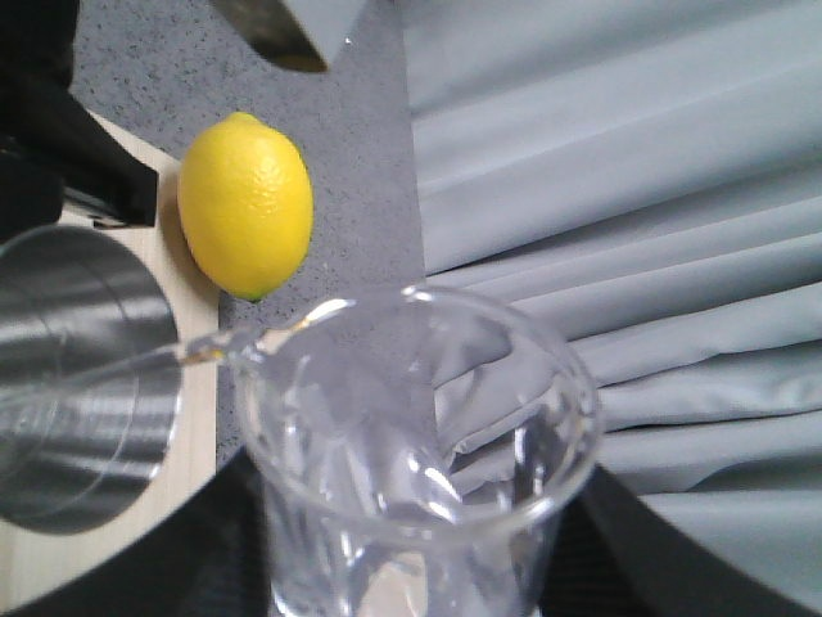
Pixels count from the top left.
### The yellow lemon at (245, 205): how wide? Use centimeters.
approximately 6.5 cm

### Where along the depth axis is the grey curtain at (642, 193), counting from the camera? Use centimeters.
approximately 59.0 cm

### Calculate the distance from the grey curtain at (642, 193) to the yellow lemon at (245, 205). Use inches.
approximately 16.8 in

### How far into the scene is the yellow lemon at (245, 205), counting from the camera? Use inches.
approximately 11.0 in

